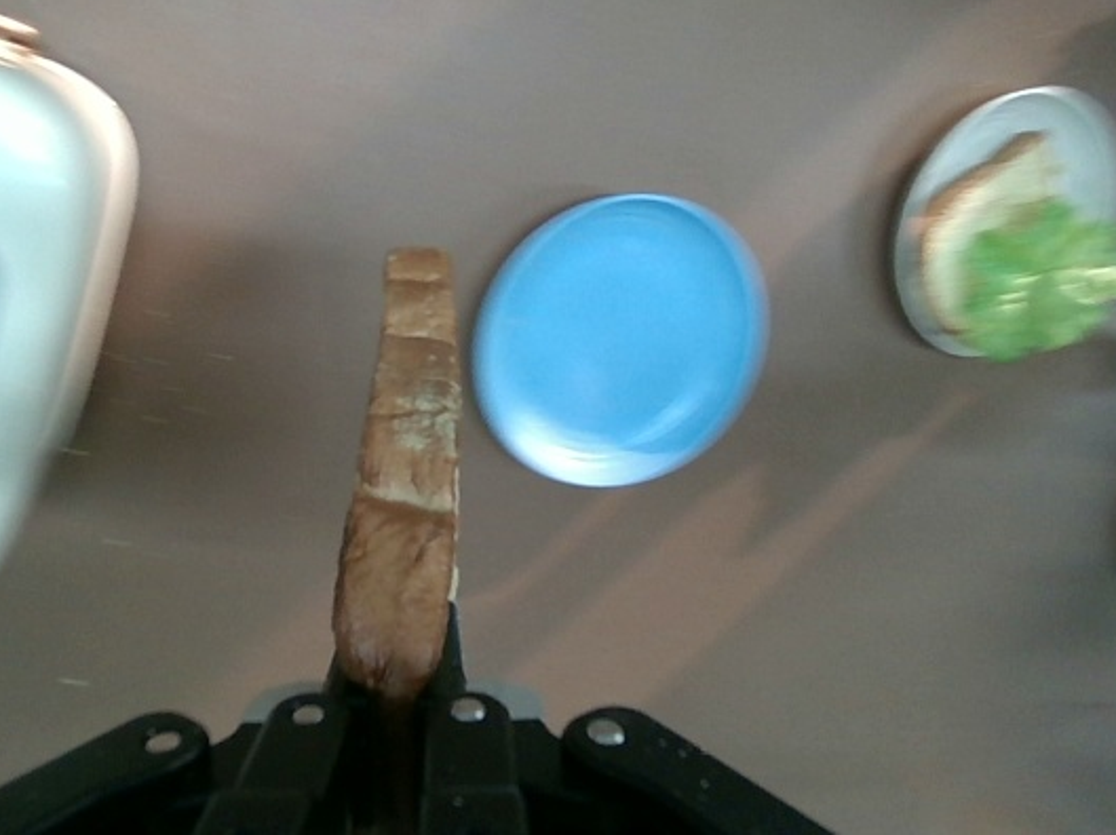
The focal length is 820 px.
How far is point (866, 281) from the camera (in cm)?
60.4
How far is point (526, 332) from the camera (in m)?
0.534
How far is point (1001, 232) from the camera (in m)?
0.589
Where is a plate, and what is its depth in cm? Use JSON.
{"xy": [623, 317], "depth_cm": 55.1}
